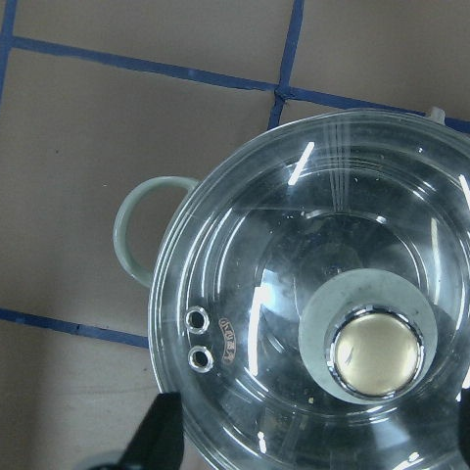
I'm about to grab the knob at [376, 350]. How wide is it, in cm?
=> About 3.9 cm
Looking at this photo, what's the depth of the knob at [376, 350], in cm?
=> About 20.2 cm
